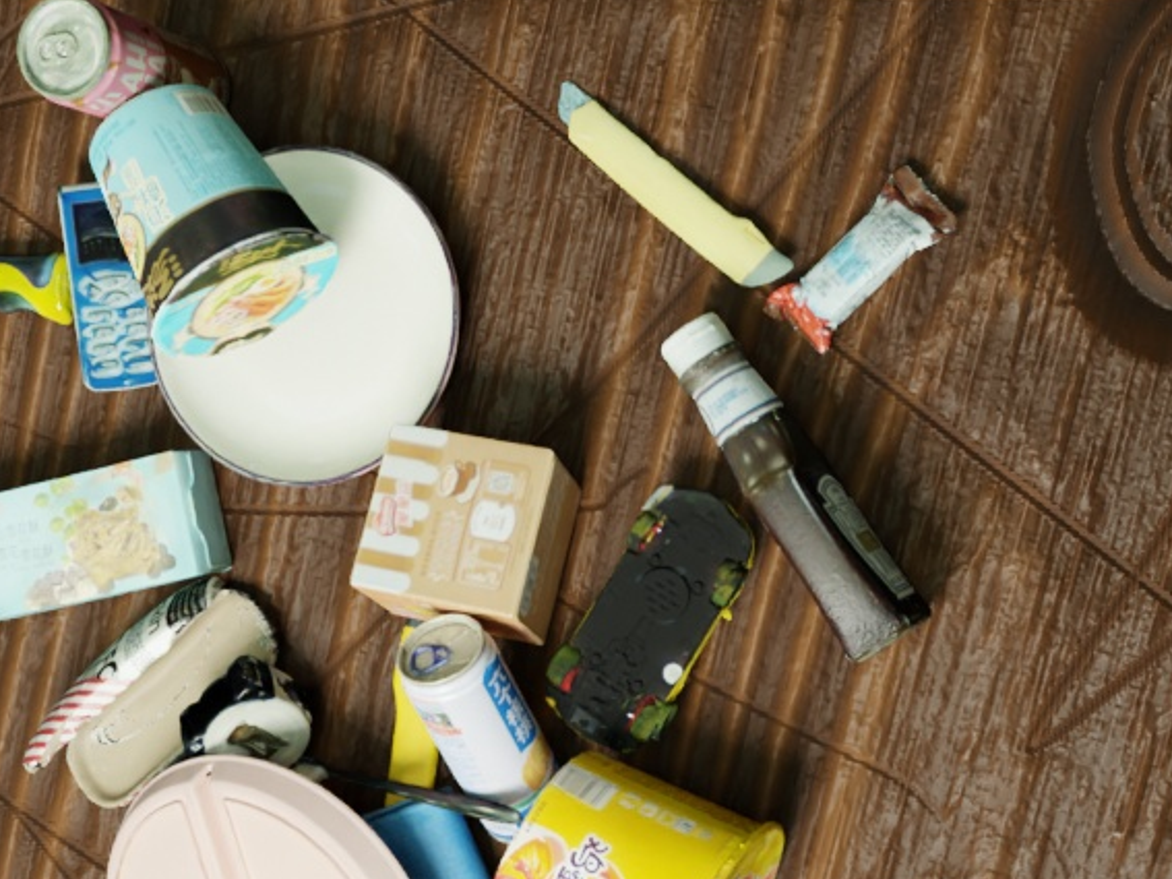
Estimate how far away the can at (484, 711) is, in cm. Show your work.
Endpoints: (427, 619), (524, 809)
Physical size ≈ 11.5 cm
Size in pixels = sqrt((524 - 427)^2 + (809 - 619)^2) = 213 px
Focal length ≈ 1900 px
Depth = focal length * physical size / size in pixels = 1900 * 11.5 / 213 = 102.6 cm
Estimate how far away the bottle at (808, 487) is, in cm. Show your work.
Endpoints: (674, 331), (894, 639)
Physical size ≈ 19.6 cm
Size in pixels = sqrt((894 - 674)^2 + (639 - 331)^2) = 379 px
Depth = focal length * physical size / size in pixels = 1900 * 19.6 / 379 = 98.3 cm
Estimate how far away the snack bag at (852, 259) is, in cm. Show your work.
Endpoints: (793, 327), (932, 190)
Physical size ≈ 10.2 cm
Size in pixels = sqrt((932 - 793)^2 + (327 - 190)^2) = 195 px
Depth = focal length * physical size / size in pixels = 1900 * 10.2 / 195 = 99.4 cm
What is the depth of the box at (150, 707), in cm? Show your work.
Endpoints: (71, 774), (252, 597)
Physical size ≈ 14.9 cm
Size in pixels = sqrt((252 - 71)^2 + (774 - 597)^2) = 253 px
Depth = focal length * physical size / size in pixels = 1900 * 14.9 / 253 = 111.9 cm
